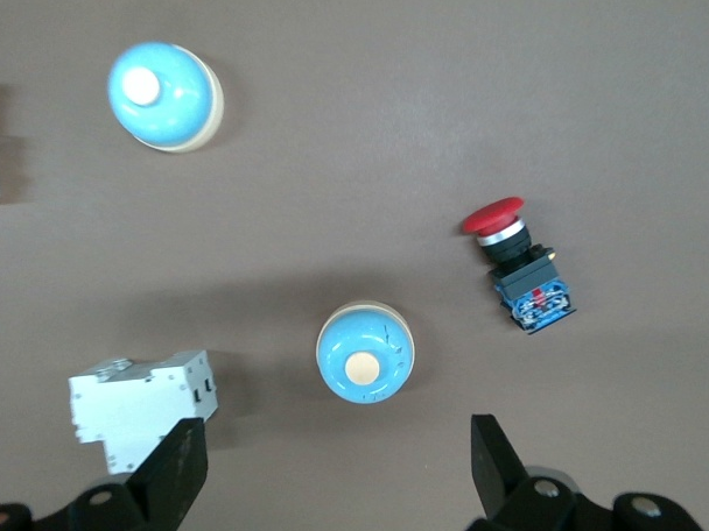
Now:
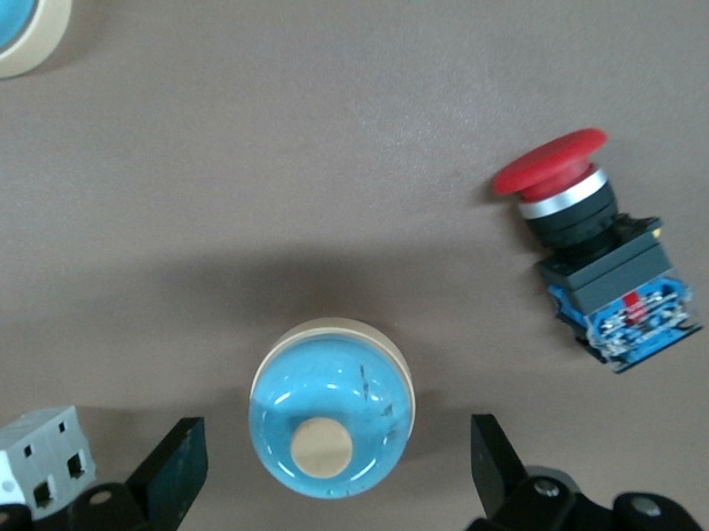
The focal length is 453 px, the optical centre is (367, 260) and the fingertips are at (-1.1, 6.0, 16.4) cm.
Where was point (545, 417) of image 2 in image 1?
[491, 363]
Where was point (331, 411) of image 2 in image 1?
[368, 349]
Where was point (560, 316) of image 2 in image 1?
[502, 303]
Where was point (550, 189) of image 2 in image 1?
[494, 229]
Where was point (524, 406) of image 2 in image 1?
[478, 356]
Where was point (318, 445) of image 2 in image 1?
[361, 366]
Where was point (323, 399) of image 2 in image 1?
[363, 342]
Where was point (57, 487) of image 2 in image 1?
[201, 394]
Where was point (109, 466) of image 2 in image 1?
[223, 388]
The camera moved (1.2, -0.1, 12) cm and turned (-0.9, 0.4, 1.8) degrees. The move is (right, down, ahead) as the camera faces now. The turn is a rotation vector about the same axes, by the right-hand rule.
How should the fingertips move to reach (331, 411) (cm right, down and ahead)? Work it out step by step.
Match in image 1: (368, 349)
Lens distortion: small
Without the rotation = (368, 349) rotated by (0.9, -0.4, -1.8) degrees = (368, 342)
Shift in y = 342 - 411 = -69 px
Pixels from centre = 342 - 260 = 82 px
Depth = (focal length * move down - pixels from centre * move ahead) / shift = (453 * (-0.1) - 82 * 12) / (-69) = (-45.3 - 984) / (-69) = -1029.3 / (-69) = 14.9 cm
Right of the camera = (x - centre x) * depth / focal length = (331 - 367) * 14.9 / 453 = -1.2 cm
Down from the camera = (y - centre y) * depth / focal length = (411 - 260) * 14.9 / 453 = 5.0 cm
From the fingertips = (right, down, depth) - fingertips = (-1.2, 5.0, 14.9) - (-1.1, 6.0, 16.4) = (-0.1, -1.0, -1.5) cm
If I closed now, would that point be between the fingertips? maybe
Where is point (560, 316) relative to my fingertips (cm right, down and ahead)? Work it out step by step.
Match in image 1: (502, 303)
Lens distortion: small
Without the rotation = (502, 303) rotated by (0.9, -0.4, -1.8) degrees = (500, 292)
Shift in x = 500 - 560 = -60 px
Pixels from centre = 500 - 367 = 133 px
Depth = (focal length * move right - pixels from centre * move ahead) / shift = (453 * 1.2 - 133 * 12) / (-60) = (543.6 - 1596) / (-60) = -1052.4 / (-60) = 17.5 cm
Right of the camera = (x - centre x) * depth / focal length = (560 - 367) * 17.5 / 453 = 7.5 cm
Down from the camera = (y - centre y) * depth / focal length = (316 - 260) * 17.5 / 453 = 2.2 cm
From the fingertips = (right, down, depth) - fingertips = (7.5, 2.2, 17.5) - (-1.1, 6.0, 16.4) = (8.6, -3.8, 1.1) cm
If I closed now, would that point be between the fingertips? no
